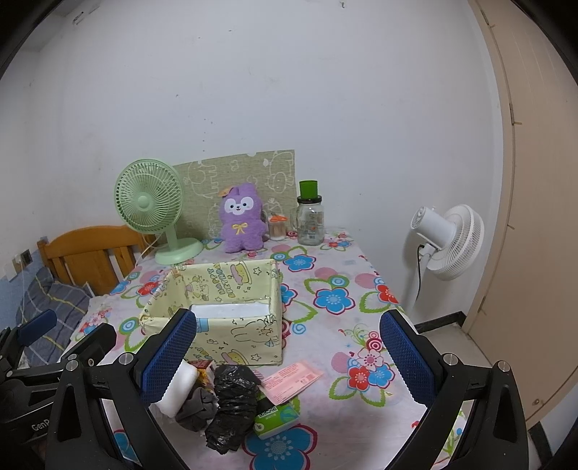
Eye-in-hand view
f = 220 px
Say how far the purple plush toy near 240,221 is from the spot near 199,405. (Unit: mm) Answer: It's about 519 mm.
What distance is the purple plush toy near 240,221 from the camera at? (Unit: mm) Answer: The purple plush toy near 240,221 sits about 639 mm away.
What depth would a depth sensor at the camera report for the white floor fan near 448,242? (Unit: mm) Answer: The depth is 615 mm.
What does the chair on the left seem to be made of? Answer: Wood
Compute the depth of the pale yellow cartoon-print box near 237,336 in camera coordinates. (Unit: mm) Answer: Maybe 256 mm.
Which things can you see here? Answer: There are two fans, a soft toy, a jar, an open box, a wooden chair, a crumpled black bag and a pink flat item.
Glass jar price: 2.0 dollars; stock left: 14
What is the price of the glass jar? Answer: 2.0 dollars
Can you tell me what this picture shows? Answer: It shows a table with a flowery cover against a pale wall, holding a fan, a toy, a box and other small items, with dark gripper fingers in front.
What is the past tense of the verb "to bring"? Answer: Brought
